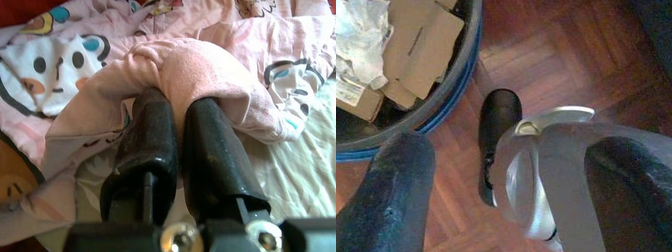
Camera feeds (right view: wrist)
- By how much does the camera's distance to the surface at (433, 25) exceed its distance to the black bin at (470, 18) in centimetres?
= 6.1
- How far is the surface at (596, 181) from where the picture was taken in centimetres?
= 10.0
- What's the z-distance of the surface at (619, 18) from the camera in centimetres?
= 63.3
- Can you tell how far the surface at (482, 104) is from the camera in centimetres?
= 62.0
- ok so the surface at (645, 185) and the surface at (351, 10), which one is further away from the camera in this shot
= surface at (351, 10)
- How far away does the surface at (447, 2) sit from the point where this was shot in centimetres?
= 42.5
